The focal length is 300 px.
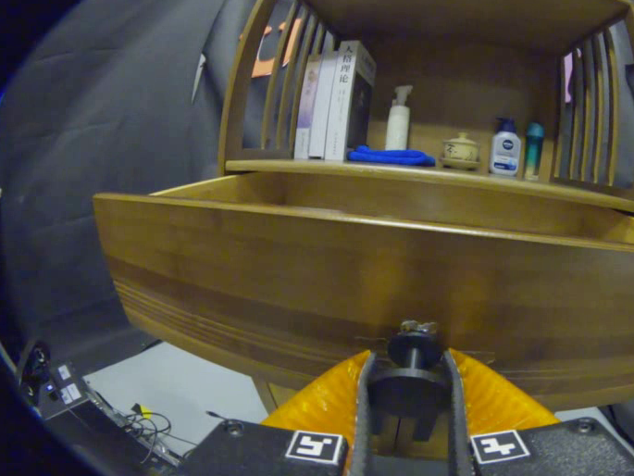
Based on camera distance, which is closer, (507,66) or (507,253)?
(507,253)

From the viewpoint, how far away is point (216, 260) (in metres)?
0.18

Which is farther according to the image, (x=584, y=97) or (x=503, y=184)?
(x=584, y=97)

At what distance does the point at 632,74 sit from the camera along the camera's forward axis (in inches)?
16.22

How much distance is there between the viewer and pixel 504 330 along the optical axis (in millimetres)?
128

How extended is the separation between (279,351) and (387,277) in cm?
9.5

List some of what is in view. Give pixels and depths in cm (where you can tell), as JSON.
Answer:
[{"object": "bench", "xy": [434, 175], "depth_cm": 28.0}, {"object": "countertop", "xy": [554, 189], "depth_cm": 23.6}, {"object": "drawer", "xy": [425, 289], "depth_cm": 13.7}, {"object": "small knob", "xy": [413, 349]}]

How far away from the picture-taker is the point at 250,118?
982 mm

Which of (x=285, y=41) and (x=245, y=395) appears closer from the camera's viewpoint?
(x=285, y=41)

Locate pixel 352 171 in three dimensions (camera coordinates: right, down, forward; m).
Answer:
(0.035, -0.080, 0.308)

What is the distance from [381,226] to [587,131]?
49.7 cm

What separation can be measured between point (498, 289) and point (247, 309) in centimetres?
14.6

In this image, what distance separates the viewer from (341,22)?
1.617ft

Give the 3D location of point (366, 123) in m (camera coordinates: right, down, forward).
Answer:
(0.092, -0.284, 0.599)

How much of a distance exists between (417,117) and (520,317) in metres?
0.58

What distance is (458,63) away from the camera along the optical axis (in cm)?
50.2

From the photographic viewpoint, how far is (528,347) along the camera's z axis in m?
0.13

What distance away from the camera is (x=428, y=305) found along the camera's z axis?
0.14 m
